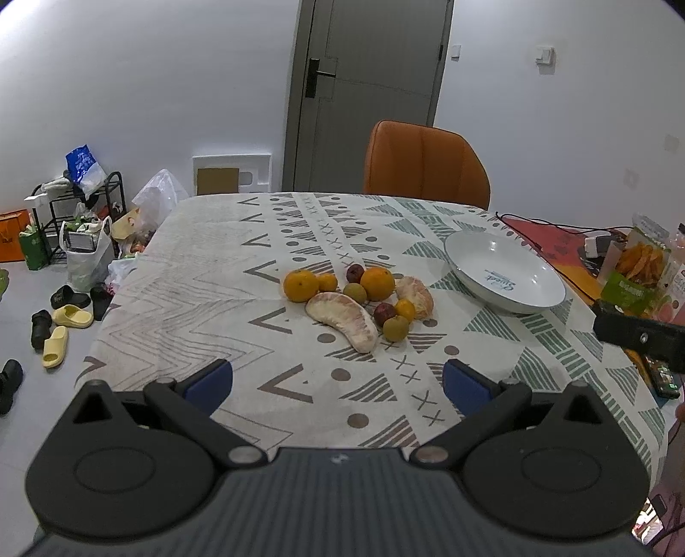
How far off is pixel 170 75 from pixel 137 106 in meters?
0.254

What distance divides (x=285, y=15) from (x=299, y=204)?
143.5 centimetres

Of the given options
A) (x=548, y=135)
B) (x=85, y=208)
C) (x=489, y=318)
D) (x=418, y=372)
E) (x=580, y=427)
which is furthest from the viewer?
(x=85, y=208)

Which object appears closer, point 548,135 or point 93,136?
point 548,135

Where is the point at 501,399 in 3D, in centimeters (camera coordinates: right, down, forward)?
(4.7, 3.3, 8.0)

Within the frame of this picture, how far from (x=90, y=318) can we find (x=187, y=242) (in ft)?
3.975

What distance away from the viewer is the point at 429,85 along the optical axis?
160.3 cm

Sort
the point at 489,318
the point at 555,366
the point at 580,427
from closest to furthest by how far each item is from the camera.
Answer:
1. the point at 580,427
2. the point at 555,366
3. the point at 489,318

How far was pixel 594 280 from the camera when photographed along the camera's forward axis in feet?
1.779

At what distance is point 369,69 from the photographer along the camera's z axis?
4.903 feet

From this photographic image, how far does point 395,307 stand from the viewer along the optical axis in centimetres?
34.9

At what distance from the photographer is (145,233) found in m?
1.507

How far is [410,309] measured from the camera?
0.345 meters

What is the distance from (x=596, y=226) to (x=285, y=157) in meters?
1.573

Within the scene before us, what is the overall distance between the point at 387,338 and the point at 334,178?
167.5 cm

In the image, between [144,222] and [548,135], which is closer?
[548,135]

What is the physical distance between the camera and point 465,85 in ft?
4.555

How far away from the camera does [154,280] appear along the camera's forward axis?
0.345m

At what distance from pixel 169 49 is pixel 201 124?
504mm

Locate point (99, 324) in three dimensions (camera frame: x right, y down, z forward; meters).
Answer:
(-1.135, 0.180, 1.185)

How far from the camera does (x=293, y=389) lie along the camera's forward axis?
0.256 meters

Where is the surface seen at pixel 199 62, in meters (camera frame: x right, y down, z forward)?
(-0.743, -1.184, 1.258)

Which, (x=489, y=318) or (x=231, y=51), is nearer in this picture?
(x=489, y=318)
